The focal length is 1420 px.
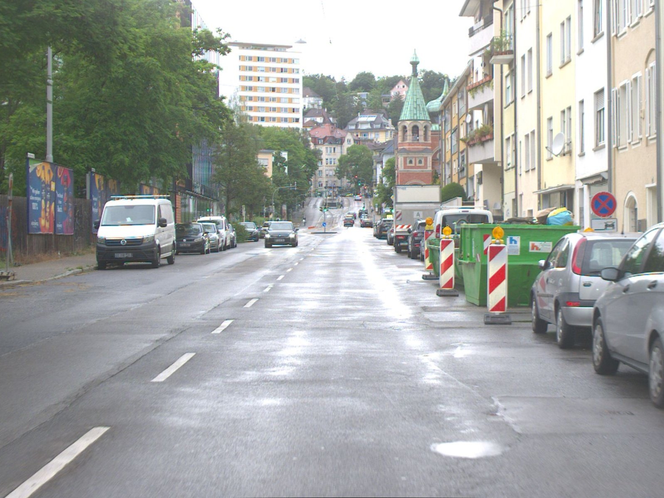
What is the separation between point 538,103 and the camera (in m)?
57.6

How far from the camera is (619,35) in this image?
4162cm

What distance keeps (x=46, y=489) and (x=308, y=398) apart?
425 cm

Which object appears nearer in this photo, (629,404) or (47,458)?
(47,458)

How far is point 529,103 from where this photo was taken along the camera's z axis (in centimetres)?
6038

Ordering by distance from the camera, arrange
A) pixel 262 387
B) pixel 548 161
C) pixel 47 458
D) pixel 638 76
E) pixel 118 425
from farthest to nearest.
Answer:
pixel 548 161 → pixel 638 76 → pixel 262 387 → pixel 118 425 → pixel 47 458

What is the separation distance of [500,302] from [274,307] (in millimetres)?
4144

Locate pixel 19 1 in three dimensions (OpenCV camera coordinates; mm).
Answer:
(-6325, -4975, 28859)

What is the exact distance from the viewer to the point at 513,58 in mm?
70911

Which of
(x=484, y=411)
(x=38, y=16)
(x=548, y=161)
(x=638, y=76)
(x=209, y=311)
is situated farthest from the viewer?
(x=548, y=161)

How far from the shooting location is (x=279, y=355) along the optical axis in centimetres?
1589

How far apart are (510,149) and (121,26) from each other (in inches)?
1664

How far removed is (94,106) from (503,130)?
20.8 metres

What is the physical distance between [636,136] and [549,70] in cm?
1563

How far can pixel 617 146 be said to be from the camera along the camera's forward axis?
42017 mm

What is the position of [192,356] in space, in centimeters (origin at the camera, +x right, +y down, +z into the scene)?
(-152, 117, 1551)

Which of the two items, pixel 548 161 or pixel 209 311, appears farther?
pixel 548 161

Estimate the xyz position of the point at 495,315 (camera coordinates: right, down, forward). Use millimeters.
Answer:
(2465, 1000, 21420)

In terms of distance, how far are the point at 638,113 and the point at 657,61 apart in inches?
146

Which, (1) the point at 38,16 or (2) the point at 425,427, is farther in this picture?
(1) the point at 38,16

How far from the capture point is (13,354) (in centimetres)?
1608

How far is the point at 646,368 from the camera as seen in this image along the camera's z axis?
12939 millimetres

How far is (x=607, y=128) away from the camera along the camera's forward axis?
1722 inches
